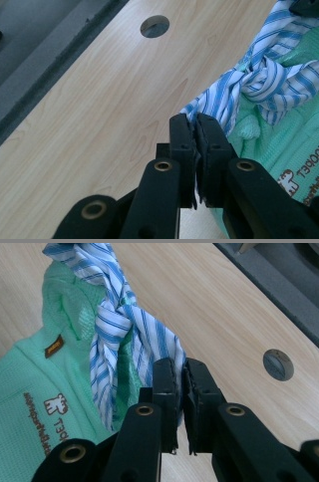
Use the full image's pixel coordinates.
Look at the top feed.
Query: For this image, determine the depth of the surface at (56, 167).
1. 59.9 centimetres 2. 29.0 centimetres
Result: 2. 29.0 centimetres
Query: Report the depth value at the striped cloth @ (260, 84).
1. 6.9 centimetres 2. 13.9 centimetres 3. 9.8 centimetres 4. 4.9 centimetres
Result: 3. 9.8 centimetres
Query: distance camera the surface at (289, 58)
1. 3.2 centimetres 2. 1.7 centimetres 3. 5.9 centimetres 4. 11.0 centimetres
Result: 4. 11.0 centimetres
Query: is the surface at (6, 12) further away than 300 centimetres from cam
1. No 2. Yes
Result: 1. No
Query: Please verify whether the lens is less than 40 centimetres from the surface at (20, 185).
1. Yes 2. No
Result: 1. Yes
